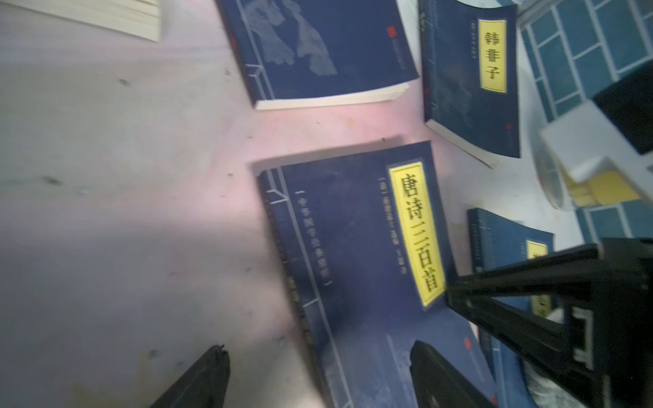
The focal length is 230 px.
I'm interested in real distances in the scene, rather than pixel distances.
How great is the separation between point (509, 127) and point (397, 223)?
0.218 metres

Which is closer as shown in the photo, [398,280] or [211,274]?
[211,274]

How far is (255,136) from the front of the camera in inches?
4.85

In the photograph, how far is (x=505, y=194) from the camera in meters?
0.281

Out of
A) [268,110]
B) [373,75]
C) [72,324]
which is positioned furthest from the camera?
[373,75]

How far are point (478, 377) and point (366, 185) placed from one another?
14.4cm

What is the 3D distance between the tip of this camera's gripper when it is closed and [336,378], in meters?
0.028

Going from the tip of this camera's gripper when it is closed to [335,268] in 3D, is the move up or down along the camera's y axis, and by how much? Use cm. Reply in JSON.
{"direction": "up", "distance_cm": 2.6}

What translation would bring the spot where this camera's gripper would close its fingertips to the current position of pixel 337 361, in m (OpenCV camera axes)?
(0.009, 0.015, 0.017)

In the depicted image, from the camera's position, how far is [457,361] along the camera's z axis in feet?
0.487

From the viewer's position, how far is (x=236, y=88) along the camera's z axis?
12.3cm

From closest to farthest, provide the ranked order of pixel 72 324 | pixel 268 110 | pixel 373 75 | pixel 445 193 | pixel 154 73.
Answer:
pixel 72 324 → pixel 154 73 → pixel 268 110 → pixel 373 75 → pixel 445 193

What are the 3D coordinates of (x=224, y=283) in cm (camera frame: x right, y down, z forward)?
(-4.2, 2.7, 10.2)

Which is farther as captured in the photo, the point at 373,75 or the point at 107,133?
the point at 373,75

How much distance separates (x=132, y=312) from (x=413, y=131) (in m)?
0.218

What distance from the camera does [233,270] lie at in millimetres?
106

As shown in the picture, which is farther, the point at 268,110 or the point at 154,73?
the point at 268,110

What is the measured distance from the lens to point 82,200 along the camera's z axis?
0.084 meters

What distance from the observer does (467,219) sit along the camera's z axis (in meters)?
0.223

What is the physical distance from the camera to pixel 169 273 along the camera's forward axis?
3.67 inches

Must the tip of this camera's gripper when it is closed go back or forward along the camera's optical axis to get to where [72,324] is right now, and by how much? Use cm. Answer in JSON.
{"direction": "back", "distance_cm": 1.9}

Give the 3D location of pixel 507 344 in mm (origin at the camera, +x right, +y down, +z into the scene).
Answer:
(104, 64, 125)

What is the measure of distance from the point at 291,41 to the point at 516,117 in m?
0.270

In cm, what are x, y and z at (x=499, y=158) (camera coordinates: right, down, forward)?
(22.7, -7.0, 28.7)

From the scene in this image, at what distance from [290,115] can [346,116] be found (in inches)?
1.77

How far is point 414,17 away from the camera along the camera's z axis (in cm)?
24.2

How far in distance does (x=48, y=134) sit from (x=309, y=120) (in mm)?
114
